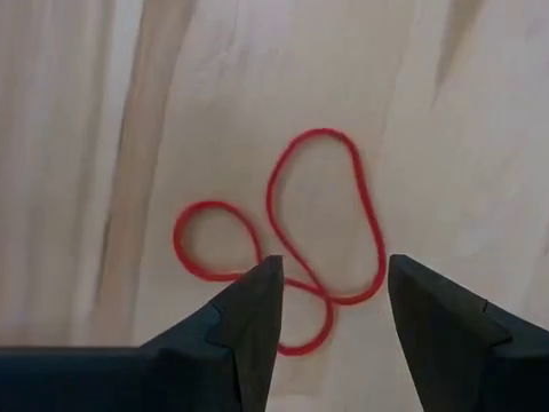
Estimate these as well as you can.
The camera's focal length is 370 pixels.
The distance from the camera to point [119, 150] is 0.122 m.
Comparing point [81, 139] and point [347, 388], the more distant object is point [347, 388].
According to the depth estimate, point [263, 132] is 0.128 m from the camera.
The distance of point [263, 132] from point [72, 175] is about 0.062 m.
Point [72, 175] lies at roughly 0.121 m from the camera.
